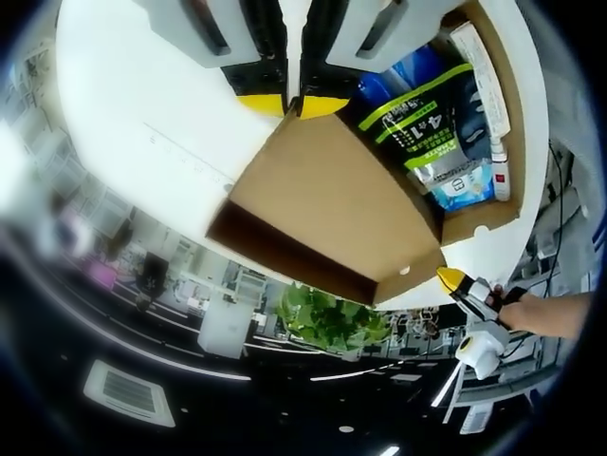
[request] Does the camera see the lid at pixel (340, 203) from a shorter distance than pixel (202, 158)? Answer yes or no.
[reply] Yes.
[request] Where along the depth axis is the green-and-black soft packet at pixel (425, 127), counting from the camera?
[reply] 140 mm.
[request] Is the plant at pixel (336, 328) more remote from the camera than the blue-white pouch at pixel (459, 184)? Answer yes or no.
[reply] Yes.
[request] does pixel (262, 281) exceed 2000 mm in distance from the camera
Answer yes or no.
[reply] Yes.
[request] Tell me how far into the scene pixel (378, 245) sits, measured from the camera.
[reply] 247 mm.
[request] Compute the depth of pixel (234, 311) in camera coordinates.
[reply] 4695 mm.
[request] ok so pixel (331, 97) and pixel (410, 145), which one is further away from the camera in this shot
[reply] Pixel (410, 145).
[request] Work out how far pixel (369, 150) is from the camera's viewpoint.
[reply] 158 mm.
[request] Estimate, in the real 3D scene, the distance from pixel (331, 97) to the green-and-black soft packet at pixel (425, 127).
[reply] 120 mm.
